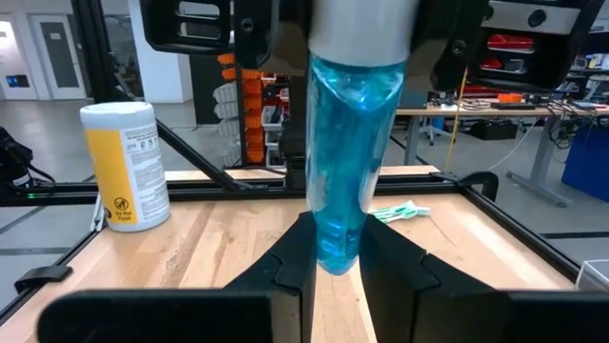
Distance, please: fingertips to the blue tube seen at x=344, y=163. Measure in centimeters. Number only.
4

